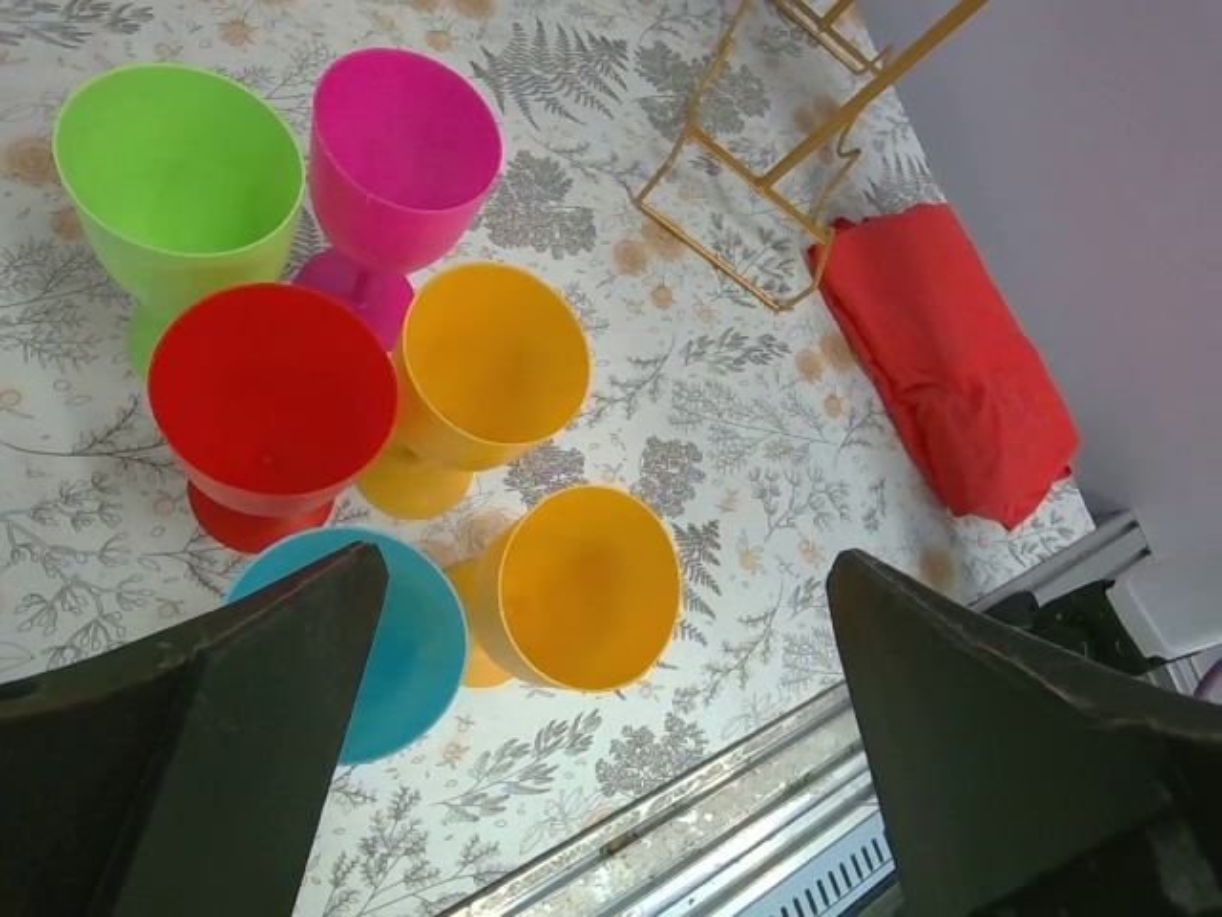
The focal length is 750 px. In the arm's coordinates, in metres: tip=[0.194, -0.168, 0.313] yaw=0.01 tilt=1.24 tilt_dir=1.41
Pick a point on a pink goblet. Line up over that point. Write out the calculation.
Pink goblet: pixel (405, 138)
Spot straight below the gripper: (423, 635)
Gap right in the image ~ -0.025 m
Gap up in the image ~ 0.248 m
Image right, in the arm's axes = (cos(yaw), sin(yaw)) = (cos(0.01), sin(0.01)) = (1.000, 0.010)
Image up, in the arm's axes = (-sin(yaw), cos(yaw)) = (-0.010, 1.000)
Move = gap right * image right + gap up * image up = -0.025 * (1.000, 0.010) + 0.248 * (-0.010, 1.000) = (-0.027, 0.248) m
Target = tip + move = (0.194, -0.168) + (-0.027, 0.248) = (0.167, 0.080) m
Length of the move = sqrt((-0.027)**2 + 0.248**2) = 0.249 m
Lined up already (within 0.02 m)? 0.249 >= 0.02, so no
